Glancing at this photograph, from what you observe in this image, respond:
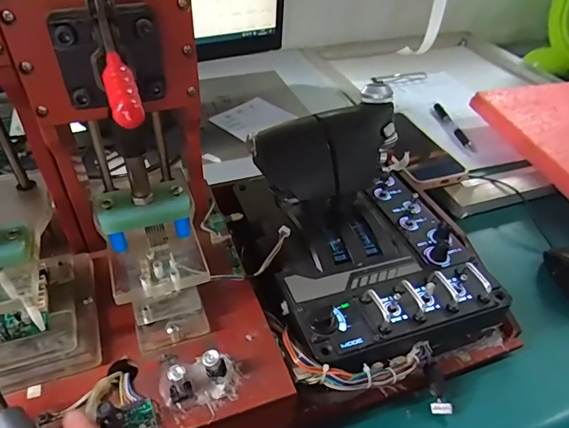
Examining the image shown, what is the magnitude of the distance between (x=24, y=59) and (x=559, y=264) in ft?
1.691

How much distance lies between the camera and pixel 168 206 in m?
0.287

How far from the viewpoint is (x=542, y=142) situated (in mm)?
590

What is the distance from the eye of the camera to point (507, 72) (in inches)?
34.73

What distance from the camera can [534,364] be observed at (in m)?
0.391

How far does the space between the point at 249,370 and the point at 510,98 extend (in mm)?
592

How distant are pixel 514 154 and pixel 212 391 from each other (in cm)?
54.9

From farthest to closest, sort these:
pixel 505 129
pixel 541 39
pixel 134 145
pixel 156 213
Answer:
pixel 541 39 > pixel 505 129 > pixel 156 213 > pixel 134 145

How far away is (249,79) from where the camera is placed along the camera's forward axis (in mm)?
771

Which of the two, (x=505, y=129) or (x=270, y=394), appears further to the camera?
(x=505, y=129)

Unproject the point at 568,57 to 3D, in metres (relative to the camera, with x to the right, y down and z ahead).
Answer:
(0.551, -0.303, 0.859)

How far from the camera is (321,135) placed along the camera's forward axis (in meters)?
0.395

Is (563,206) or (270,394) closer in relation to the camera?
(270,394)

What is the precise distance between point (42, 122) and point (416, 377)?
339mm

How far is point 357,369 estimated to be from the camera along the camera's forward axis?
0.309 meters

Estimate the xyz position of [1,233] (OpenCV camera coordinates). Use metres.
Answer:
(-0.183, 0.013, 0.268)

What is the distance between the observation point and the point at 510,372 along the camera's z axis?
0.384 metres

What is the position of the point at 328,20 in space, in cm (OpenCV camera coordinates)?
(8.8, -38.9, 87.8)

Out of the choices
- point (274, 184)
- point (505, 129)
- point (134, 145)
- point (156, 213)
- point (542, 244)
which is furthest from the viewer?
point (505, 129)

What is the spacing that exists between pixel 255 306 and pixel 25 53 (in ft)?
0.731

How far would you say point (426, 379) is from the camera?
35.2cm

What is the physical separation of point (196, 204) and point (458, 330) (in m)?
0.246

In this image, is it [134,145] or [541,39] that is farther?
[541,39]
